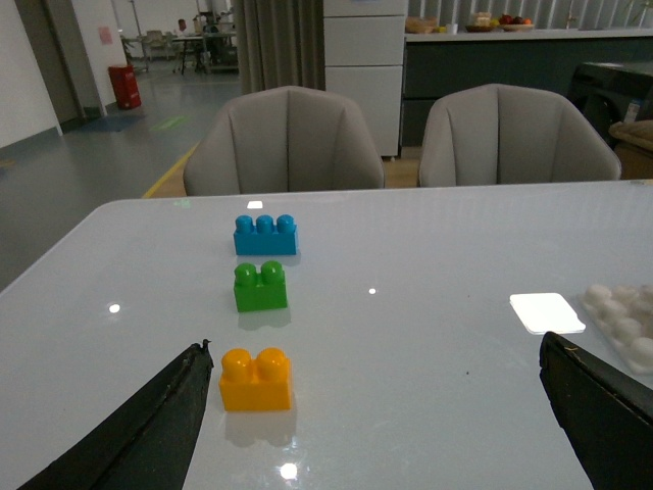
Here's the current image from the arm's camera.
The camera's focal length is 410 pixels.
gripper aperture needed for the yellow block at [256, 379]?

6.5 centimeters.

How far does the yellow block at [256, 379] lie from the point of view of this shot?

36.9 centimeters.

